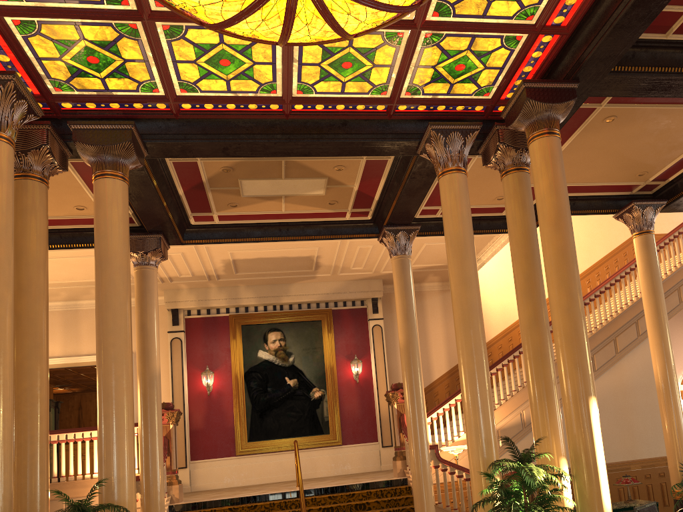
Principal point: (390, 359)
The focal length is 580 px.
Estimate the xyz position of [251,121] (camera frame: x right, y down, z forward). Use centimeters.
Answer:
(-165, -282, 687)

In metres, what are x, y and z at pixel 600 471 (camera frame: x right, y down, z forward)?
(2.17, 1.13, 5.85)

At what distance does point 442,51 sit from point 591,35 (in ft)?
4.90

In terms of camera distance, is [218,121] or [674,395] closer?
[218,121]

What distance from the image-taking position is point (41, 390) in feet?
19.4

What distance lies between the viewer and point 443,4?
542cm

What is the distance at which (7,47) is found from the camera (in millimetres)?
5401

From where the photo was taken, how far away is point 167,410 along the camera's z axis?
10.3m

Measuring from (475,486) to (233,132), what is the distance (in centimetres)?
503

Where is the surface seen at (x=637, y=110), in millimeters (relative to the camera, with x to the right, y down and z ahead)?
(3270, -3302, 7688)

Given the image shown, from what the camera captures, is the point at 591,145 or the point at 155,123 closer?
the point at 155,123

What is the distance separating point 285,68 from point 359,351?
30.1ft

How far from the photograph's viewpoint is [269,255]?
12.1 metres

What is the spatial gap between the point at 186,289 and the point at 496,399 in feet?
25.6

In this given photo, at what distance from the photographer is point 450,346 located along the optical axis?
15452 mm

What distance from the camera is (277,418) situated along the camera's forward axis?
556 inches

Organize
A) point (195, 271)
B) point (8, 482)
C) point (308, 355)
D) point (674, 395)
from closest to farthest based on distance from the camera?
1. point (8, 482)
2. point (674, 395)
3. point (195, 271)
4. point (308, 355)

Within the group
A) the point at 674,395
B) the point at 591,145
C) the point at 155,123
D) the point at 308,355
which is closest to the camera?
the point at 155,123

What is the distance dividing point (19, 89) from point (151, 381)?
4.65 m

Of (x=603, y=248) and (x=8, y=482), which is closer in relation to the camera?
(x=8, y=482)

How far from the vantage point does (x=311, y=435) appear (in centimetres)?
1420

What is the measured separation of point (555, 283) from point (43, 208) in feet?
18.2

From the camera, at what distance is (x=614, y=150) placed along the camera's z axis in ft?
28.8
